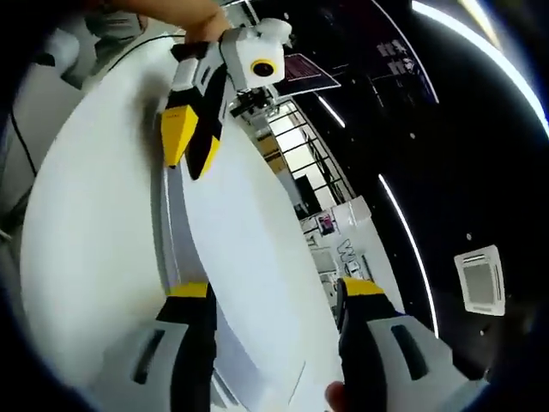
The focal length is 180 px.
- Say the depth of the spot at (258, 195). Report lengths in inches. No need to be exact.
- 18 in
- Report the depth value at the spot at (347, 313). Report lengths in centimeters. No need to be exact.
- 7 cm
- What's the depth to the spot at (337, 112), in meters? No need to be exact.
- 4.18 m
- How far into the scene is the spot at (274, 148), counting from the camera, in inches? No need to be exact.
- 225 in
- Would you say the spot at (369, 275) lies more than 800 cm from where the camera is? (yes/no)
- no
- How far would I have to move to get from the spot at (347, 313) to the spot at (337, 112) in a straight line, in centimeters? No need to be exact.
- 507 cm
